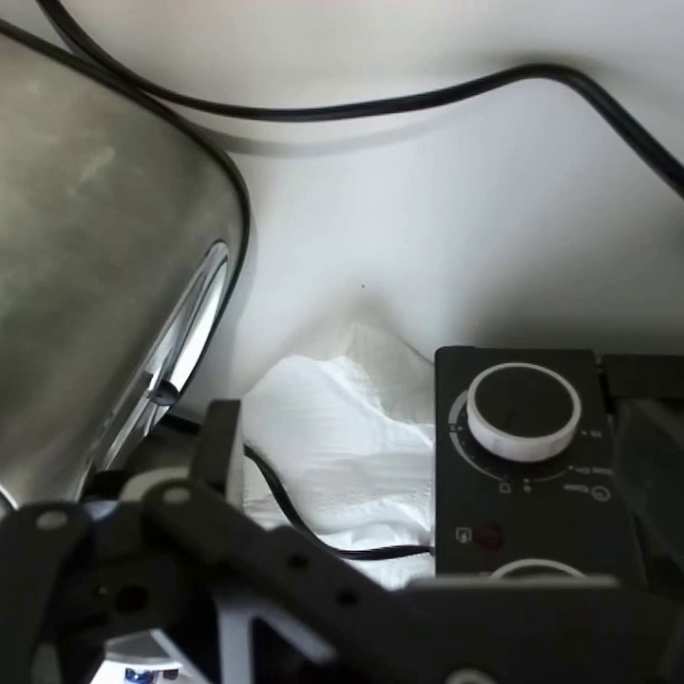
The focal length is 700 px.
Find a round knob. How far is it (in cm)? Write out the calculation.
Location: (522, 407)
Edge pixels: (467, 398), (577, 426)
Span in the image = √((577 - 467)² + (426 - 398)²) = 114 px
Real span ≈ 4.1 cm
Depth = focal length · real span / span in the image = 700 · 4.1 / 114 = 25.2 cm
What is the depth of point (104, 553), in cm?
11.0
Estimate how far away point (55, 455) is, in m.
0.186
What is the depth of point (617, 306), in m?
0.322
